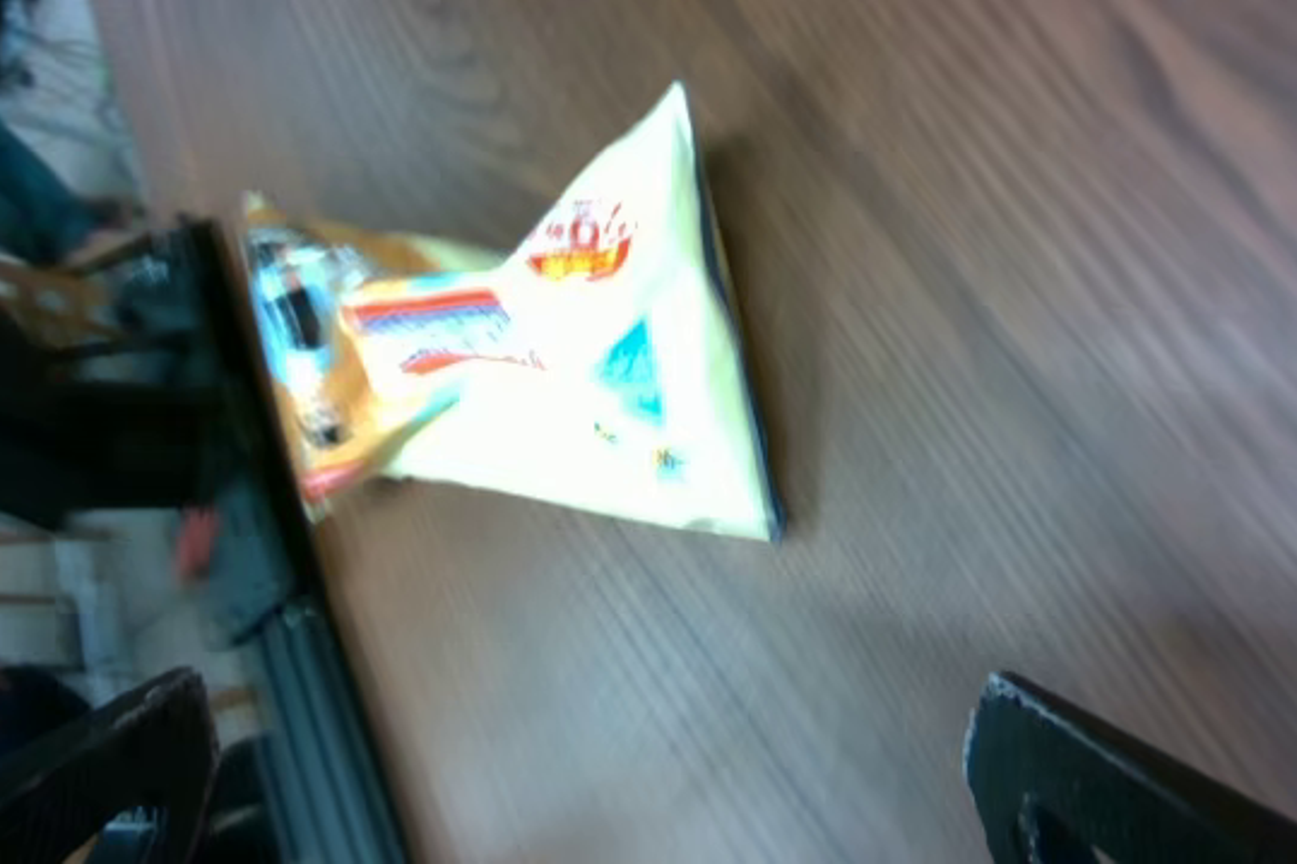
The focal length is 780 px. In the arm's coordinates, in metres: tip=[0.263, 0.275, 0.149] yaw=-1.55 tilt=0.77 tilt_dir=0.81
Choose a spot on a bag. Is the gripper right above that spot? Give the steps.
Bag: at (547, 359)
Spot straight below the gripper: (907, 586)
Gap right in the picture ~ -0.109 m
Gap up in the picture ~ 0.072 m
Picture right, in the arm's axes = (cos(yaw), sin(yaw)) = (cos(-1.55), sin(-1.55)) = (0.021, -1.000)
Picture up, in the arm's axes = (-sin(yaw), cos(yaw)) = (1.000, 0.021)
Move = gap right * picture right + gap up * picture up = -0.109 * (0.021, -1.000) + 0.072 * (1.000, 0.021) = (0.070, 0.111) m
Goal = tip + move = (0.263, 0.275) + (0.070, 0.111) = (0.333, 0.386) m
Distance to move = sqrt(0.070**2 + 0.111**2) = 0.131 m
Lined up (within 0.02 m)? 0.131 >= 0.02, so no
